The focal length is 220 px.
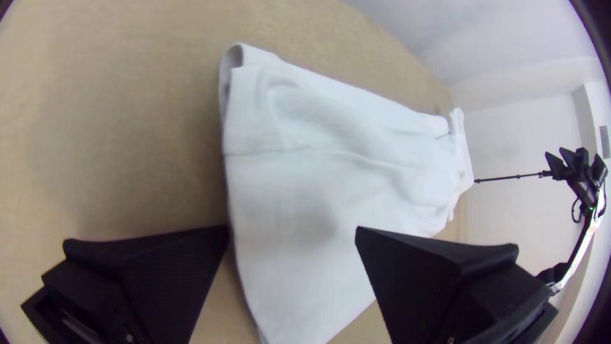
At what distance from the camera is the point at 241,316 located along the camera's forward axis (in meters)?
0.10

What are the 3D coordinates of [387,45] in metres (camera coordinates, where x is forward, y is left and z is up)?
(0.244, -0.135, 0.181)

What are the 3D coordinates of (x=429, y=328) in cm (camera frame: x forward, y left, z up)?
(4.6, -4.4, -4.8)

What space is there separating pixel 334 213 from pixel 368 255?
0.164ft

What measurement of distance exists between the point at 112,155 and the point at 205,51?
0.07 metres

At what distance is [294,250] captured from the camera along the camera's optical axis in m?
0.12

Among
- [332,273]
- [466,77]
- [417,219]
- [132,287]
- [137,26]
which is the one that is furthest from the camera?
[466,77]

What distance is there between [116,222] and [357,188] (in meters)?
0.15

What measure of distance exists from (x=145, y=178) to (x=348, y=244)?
13.4 centimetres

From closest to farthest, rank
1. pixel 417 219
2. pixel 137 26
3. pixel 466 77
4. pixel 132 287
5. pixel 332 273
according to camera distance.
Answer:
pixel 132 287 → pixel 137 26 → pixel 332 273 → pixel 417 219 → pixel 466 77

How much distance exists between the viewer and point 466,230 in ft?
1.98

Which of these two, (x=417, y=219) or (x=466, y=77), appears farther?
(x=466, y=77)

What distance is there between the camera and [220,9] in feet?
0.34

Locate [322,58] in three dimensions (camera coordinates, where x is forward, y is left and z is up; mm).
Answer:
(156, -26, 93)

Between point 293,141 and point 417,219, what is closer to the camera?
point 293,141

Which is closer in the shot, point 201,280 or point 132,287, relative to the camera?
point 132,287

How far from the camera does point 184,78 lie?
9.4cm

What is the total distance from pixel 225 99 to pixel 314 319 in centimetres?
14.8

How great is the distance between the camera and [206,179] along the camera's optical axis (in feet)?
0.33

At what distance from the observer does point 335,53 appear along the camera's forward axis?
0.17 m

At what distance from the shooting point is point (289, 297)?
0.387 feet

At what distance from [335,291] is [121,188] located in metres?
0.15

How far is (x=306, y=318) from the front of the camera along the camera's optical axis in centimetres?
12.5
